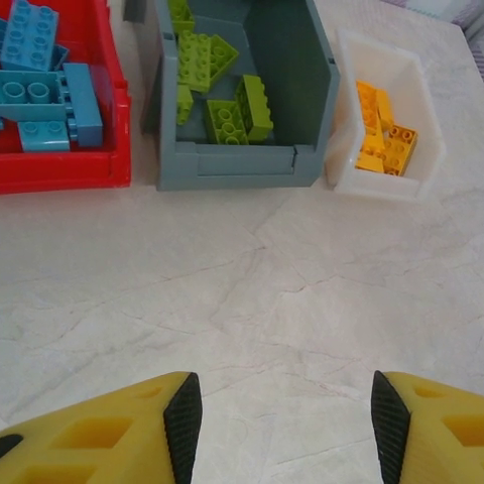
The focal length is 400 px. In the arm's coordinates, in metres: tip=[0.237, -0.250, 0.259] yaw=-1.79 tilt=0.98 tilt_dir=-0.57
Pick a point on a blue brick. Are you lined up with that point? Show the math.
Blue brick: pixel (28, 45)
Where the gripper would land if lowered vertically: (137, 420)
Error right in the picture: about -0.127 m
Error up in the picture: about 0.265 m
Picture right, in the arm's axes = (cos(yaw), sin(yaw)) = (cos(-1.79), sin(-1.79)) = (-0.217, -0.976)
Picture up, in the arm's axes = (-sin(yaw), cos(yaw)) = (0.976, -0.217)
Move = error right * picture right + error up * picture up = -0.127 * (-0.217, -0.976) + 0.265 * (0.976, -0.217) = (0.286, 0.066) m
Target = tip + move = (0.237, -0.250) + (0.286, 0.066) = (0.523, -0.184) m
Length of the move = sqrt(0.286^2 + 0.066^2) = 0.294 m
Lined up (within 0.02 m)? 0.294 >= 0.02, so no
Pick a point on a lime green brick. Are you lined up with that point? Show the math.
Lime green brick: pixel (194, 49)
Where the gripper would land if lowered vertically: (137, 420)
Error right in the picture: about -0.001 m
Error up in the picture: about 0.334 m
Picture right, in the arm's axes = (cos(yaw), sin(yaw)) = (cos(-1.79), sin(-1.79)) = (-0.217, -0.976)
Picture up, in the arm's axes = (-sin(yaw), cos(yaw)) = (0.976, -0.217)
Move = error right * picture right + error up * picture up = -0.001 * (-0.217, -0.976) + 0.334 * (0.976, -0.217) = (0.326, -0.072) m
Target = tip + move = (0.237, -0.250) + (0.326, -0.072) = (0.563, -0.322) m
Length of the move = sqrt(0.326^2 + (-0.072)^2) = 0.334 m
Lined up (within 0.02 m)? 0.334 >= 0.02, so no
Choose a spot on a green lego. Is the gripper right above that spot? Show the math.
Green lego: pixel (250, 93)
Where the gripper would land if lowered vertically: (137, 420)
Error right in the picture: about 0.060 m
Error up in the picture: about 0.303 m
Picture right, in the arm's axes = (cos(yaw), sin(yaw)) = (cos(-1.79), sin(-1.79)) = (-0.217, -0.976)
Picture up, in the arm's axes = (-sin(yaw), cos(yaw)) = (0.976, -0.217)
Move = error right * picture right + error up * picture up = 0.060 * (-0.217, -0.976) + 0.303 * (0.976, -0.217) = (0.283, -0.124) m
Target = tip + move = (0.237, -0.250) + (0.283, -0.124) = (0.520, -0.374) m
Length of the move = sqrt(0.283^2 + (-0.124)^2) = 0.309 m
Lined up (within 0.02 m)? 0.309 >= 0.02, so no
